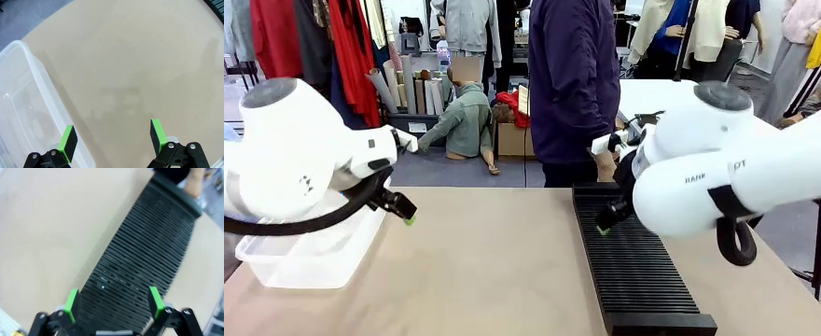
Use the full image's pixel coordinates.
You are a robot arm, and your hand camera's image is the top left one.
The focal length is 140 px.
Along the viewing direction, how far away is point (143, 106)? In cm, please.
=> 28.2 centimetres.
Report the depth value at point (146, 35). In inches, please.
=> Maybe 11.9 inches.
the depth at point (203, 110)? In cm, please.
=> Looks like 26.9 centimetres.
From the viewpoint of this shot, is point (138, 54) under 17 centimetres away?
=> no
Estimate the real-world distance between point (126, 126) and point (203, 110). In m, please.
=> Around 0.191 metres.
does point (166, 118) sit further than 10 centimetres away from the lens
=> yes
